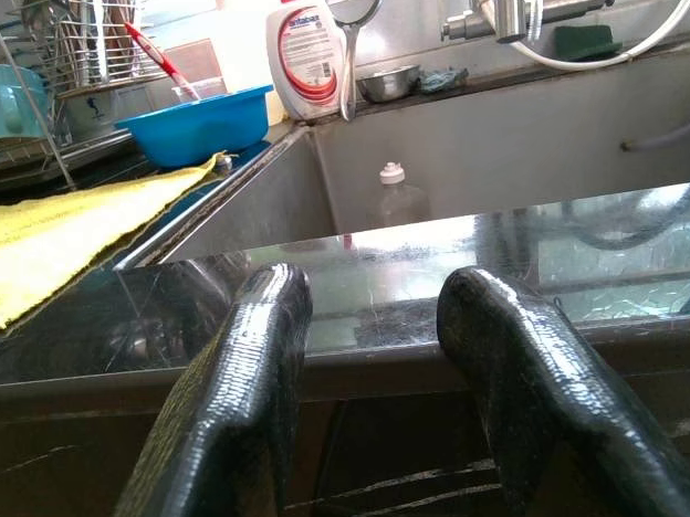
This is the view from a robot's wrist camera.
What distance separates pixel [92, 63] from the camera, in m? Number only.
0.493

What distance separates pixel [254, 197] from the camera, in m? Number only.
0.384

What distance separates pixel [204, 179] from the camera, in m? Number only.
0.383

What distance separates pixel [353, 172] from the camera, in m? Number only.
0.592

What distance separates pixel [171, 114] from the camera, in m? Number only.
0.419

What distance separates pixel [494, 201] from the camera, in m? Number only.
0.584

